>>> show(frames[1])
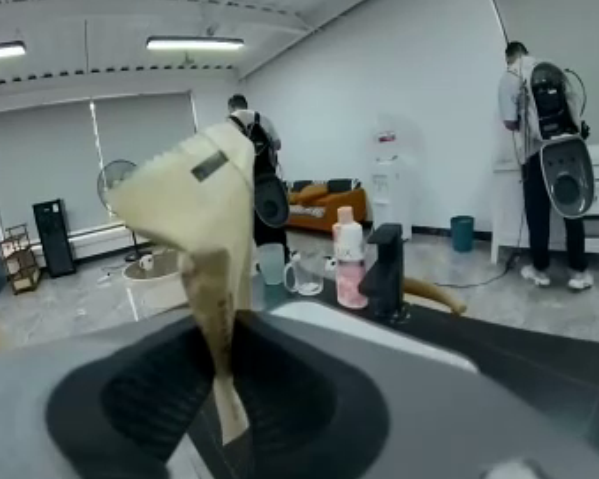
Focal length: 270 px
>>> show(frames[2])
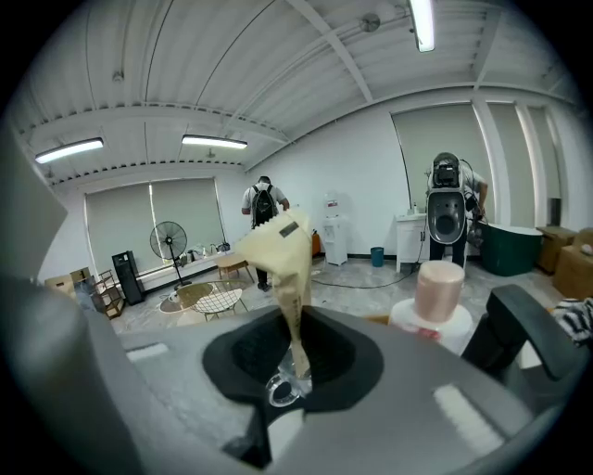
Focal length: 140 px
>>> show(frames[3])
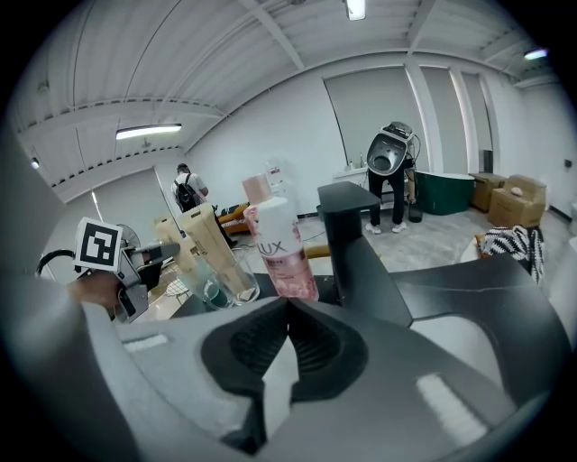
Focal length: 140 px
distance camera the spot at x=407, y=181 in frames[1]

2.9 meters

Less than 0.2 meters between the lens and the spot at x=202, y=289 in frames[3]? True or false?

False

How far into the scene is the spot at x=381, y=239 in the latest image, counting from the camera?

1.5 meters

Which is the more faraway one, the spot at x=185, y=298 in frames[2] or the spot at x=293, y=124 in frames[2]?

The spot at x=293, y=124 in frames[2]

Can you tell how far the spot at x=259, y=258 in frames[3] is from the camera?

2.0 meters

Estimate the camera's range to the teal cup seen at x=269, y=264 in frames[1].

0.7 meters

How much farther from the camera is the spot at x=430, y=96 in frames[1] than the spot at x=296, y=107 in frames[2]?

0.6 meters

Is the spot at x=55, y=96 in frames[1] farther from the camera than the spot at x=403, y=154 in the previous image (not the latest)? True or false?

True

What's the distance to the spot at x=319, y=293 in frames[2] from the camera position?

1.7 meters

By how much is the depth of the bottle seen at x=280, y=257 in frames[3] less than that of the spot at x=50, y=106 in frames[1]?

2.3 meters

